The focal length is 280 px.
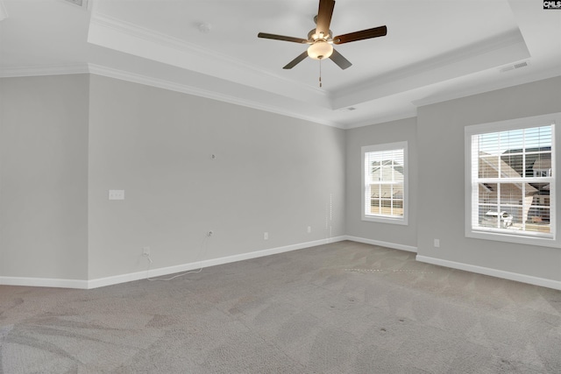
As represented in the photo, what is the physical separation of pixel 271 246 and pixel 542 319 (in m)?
3.74

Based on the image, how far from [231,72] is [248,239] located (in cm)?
275

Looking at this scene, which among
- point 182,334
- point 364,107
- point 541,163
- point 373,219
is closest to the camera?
point 182,334

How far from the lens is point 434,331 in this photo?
8.21ft

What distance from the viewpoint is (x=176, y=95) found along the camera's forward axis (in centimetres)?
418

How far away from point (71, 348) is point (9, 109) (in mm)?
3165

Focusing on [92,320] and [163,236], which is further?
[163,236]

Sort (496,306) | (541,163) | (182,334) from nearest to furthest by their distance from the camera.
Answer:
1. (182,334)
2. (496,306)
3. (541,163)

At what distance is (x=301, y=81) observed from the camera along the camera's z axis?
15.2 feet

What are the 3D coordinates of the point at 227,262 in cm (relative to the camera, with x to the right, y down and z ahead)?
(-88, 125, 466)

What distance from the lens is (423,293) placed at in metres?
3.39

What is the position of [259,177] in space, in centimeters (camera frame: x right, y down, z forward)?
(-39, -18, 513)

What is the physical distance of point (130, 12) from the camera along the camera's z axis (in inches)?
113

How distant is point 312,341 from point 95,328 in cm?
195

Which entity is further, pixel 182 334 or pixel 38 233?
pixel 38 233

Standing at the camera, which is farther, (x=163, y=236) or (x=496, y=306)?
(x=163, y=236)

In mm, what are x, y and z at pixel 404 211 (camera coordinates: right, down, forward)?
(2516, 498, 5688)

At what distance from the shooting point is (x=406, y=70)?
425 centimetres

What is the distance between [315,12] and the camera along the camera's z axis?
2.88 meters

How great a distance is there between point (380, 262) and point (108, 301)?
3.98 meters

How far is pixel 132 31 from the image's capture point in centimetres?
315

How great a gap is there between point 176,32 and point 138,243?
2.73m

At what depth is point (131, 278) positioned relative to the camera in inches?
149
